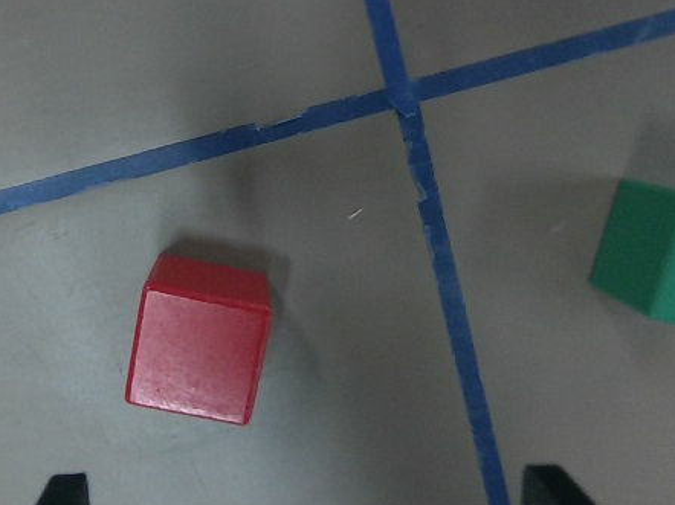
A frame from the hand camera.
<question>When passing the red block at (205, 313) over to the green cube at (663, 255), does the object travel rightward in the photo?
(A) no
(B) yes</question>
<answer>(B) yes</answer>
<question>If the next step is grabbing the green cube at (663, 255), which way, left or right in the camera image, should the gripper head?
(A) right
(B) left</question>
<answer>(A) right</answer>
